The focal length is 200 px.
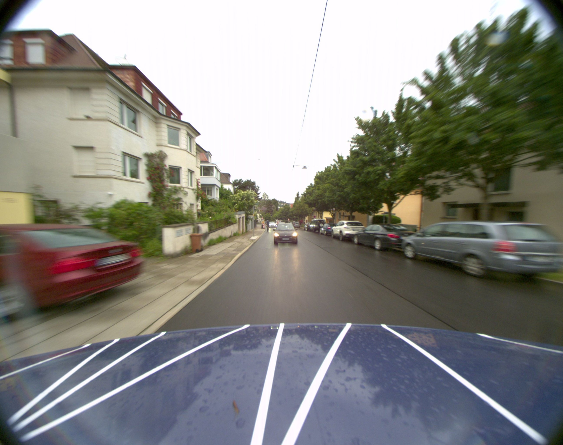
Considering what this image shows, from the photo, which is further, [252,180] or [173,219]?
[252,180]

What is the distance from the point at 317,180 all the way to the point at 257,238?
66.8 ft

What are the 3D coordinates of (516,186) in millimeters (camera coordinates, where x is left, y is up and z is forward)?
(-11682, 1897, 9887)

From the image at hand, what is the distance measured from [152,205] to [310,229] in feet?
75.0

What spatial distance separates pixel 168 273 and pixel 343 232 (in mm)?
12682

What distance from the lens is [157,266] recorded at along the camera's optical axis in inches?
287

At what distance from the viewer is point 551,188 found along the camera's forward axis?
8.65 m

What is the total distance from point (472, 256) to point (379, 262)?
7.81 meters

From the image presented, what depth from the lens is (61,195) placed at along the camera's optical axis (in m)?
10.8

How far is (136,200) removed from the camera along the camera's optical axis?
505 inches

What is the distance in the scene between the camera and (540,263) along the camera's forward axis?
4783 mm

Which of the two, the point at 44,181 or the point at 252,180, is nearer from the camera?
the point at 44,181

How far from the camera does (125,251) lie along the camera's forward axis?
3911mm

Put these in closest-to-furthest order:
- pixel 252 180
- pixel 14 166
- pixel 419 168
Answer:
pixel 14 166, pixel 419 168, pixel 252 180

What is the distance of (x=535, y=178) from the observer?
9.18 meters

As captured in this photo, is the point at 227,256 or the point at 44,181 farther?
the point at 44,181

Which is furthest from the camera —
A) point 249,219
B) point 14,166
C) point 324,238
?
point 249,219

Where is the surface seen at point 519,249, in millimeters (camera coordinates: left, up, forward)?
(-5817, -607, 4858)

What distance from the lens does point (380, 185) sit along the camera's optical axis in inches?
492

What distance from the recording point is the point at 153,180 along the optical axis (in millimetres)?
14141

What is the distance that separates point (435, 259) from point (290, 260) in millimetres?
5277

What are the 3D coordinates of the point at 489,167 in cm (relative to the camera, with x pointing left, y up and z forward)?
(-815, 225, 781)

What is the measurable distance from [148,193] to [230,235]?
6.88 m
